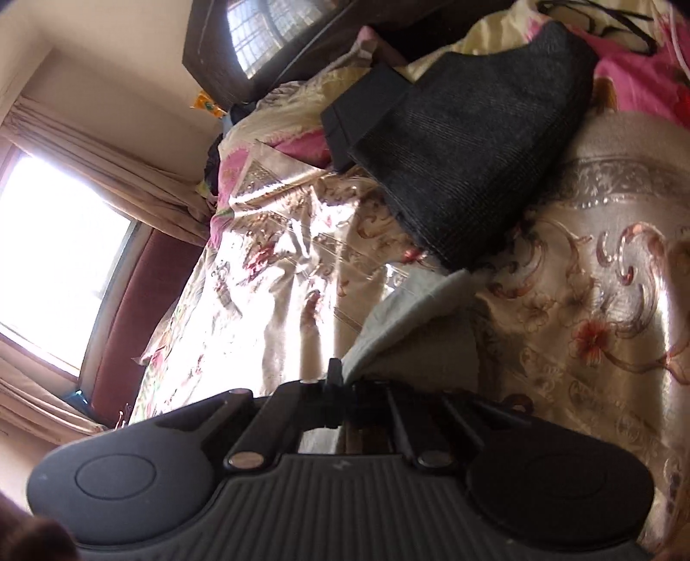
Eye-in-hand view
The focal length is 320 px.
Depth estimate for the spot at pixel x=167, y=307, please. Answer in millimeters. 2063
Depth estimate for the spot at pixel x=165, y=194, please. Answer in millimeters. 1933
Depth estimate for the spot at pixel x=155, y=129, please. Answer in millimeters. 1852
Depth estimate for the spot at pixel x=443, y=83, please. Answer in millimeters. 273
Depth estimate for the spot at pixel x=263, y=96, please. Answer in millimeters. 995
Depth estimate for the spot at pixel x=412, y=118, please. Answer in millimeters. 301
